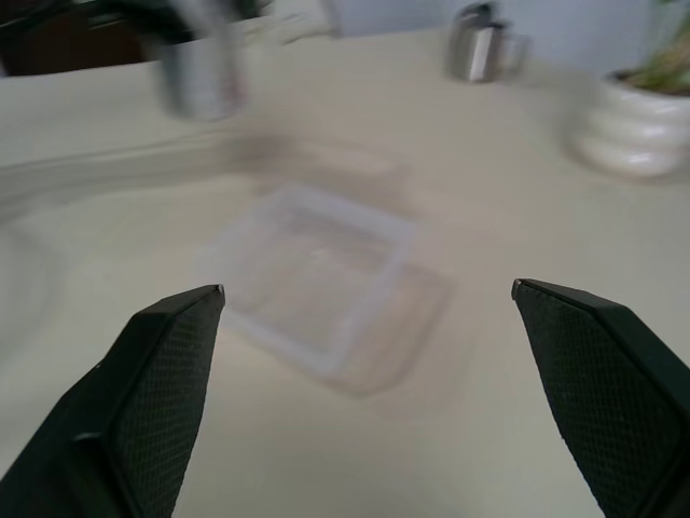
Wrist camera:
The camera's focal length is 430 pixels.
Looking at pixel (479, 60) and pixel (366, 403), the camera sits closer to pixel (366, 403).
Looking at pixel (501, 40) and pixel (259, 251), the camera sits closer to pixel (259, 251).
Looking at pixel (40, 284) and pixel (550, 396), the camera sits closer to pixel (550, 396).
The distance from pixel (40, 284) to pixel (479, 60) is 23 in.
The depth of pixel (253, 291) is 11 in.
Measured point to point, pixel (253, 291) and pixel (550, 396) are 8 in apart.
